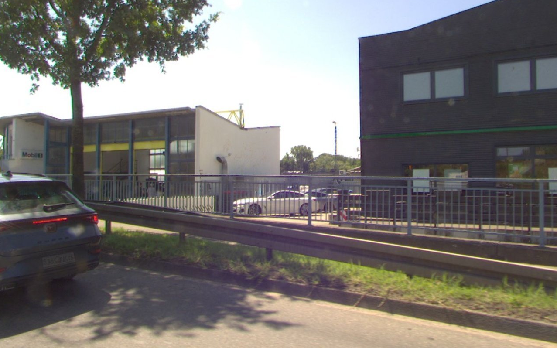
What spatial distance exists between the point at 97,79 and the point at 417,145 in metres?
11.5

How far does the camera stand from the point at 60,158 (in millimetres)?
32630

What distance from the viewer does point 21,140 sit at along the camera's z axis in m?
31.0

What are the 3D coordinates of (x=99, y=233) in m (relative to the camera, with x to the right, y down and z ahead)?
(-2.16, 0.69, 5.24)

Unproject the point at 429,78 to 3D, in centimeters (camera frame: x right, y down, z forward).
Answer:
(573, -348, 1601)

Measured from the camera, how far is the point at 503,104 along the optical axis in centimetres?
1466

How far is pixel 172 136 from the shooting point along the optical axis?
27.4 meters

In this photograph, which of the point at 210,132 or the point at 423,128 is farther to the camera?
the point at 210,132

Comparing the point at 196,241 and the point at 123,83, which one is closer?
the point at 196,241

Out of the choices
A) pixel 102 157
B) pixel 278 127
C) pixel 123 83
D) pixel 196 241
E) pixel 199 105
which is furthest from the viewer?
pixel 278 127

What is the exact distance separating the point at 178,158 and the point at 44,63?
16.8m

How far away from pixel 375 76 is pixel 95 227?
45.4 ft

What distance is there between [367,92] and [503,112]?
499cm

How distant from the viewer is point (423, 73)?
52.8ft

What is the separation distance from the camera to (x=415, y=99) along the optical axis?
16.2 m

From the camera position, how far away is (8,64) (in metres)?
10.3

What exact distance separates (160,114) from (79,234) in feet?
77.4

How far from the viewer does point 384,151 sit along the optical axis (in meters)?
16.7

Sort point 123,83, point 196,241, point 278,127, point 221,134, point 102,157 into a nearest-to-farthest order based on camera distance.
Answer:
point 196,241
point 123,83
point 221,134
point 102,157
point 278,127

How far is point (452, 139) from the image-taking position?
15.5m

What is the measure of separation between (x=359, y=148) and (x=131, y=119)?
17.9m

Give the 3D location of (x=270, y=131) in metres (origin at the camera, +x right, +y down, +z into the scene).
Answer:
(-0.60, -3.33, 34.45)

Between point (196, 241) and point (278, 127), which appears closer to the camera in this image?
point (196, 241)
